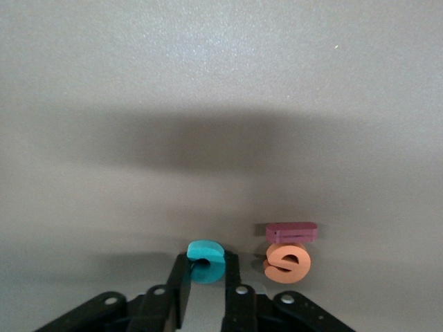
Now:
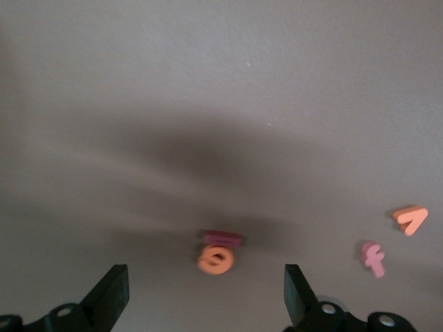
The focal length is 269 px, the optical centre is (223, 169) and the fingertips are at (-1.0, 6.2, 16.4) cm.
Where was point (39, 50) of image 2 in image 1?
out of view
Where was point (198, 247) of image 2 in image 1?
[260, 249]
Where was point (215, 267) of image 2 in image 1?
[288, 274]
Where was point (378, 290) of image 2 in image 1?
out of view
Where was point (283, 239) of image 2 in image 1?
[377, 221]
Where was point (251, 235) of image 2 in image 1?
[330, 221]
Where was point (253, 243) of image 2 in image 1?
[334, 232]
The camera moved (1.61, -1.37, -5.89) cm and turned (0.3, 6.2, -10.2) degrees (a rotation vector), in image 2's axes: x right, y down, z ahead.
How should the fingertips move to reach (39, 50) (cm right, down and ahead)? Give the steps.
Match in image 1: out of view, so can't triangulate
Depth ≈ 17.6 cm
Right of the camera ≈ -12.2 cm
Down from the camera ≈ -7.8 cm
Offset = (right, down, depth) - fingertips = (-12.2, -7.8, 17.6) - (-1.0, 6.2, 16.4) = (-11.2, -14.0, 1.2) cm
Between the fingers? no
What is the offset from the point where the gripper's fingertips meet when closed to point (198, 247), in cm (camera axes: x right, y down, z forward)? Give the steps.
Match in image 1: (260, 249)
Lens distortion: small
Corrected for the turn = (260, 249) rotated by (-0.3, -6.2, 10.2) degrees = (216, 253)
Parallax in x = 216 - 198 = 18 px
Pixels from centre = 216 - 223 = -7 px
Depth = (focal length · move right - pixels from centre · move ahead) / parallax = (269 · 1.61 - (-7) · (-5.89)) / 18 = (433.09 - 41.23) / 18 = 391.86 / 18 = 21.8 cm
Right of the camera = (x - centre x) · depth / focal length = (198 - 223) · 21.8 / 269 = -2.0 cm
Down from the camera = (y - centre y) · depth / focal length = (247 - 169) · 21.8 / 269 = 6.3 cm
Offset = (right, down, depth) - fingertips = (-2.0, 6.3, 21.8) - (-1.0, 6.2, 16.4) = (-1.0, 0.1, 5.4) cm
Between the fingers? no
